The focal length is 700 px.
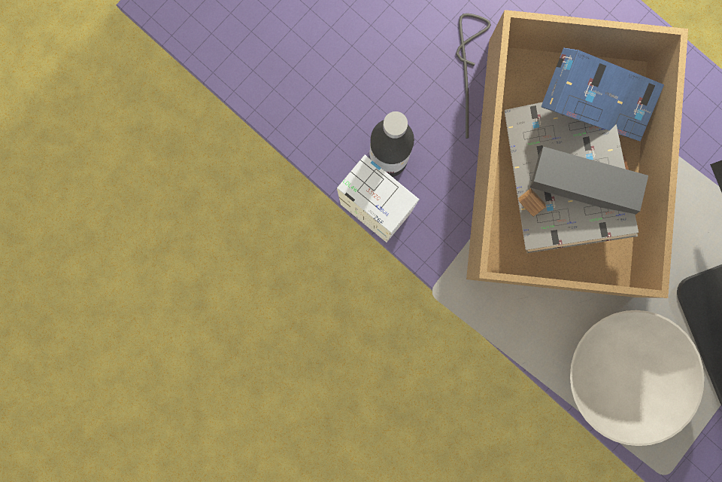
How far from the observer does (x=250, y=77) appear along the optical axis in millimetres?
1107

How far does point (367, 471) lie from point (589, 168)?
1166mm

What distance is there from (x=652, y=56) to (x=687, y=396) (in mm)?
516

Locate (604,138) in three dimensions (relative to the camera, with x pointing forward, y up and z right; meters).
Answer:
(1.020, 0.149, 0.355)

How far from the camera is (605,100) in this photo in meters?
1.00

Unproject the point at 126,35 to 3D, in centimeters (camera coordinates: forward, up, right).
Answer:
(193.9, 56.7, -64.9)

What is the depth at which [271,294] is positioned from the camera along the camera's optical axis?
188.7 cm

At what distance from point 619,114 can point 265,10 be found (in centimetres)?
56.7

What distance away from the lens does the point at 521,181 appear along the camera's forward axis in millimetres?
1040

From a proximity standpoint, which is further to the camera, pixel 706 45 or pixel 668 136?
pixel 706 45

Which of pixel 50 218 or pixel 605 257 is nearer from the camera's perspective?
pixel 605 257

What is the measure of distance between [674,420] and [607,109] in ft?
1.53

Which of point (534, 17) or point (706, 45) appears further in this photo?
point (706, 45)

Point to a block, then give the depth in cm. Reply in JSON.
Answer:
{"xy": [532, 202], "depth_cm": 99.9}

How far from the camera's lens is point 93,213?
1.90 metres

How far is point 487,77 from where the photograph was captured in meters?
1.08

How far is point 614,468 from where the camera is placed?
1.85 metres

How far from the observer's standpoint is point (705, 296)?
3.510ft
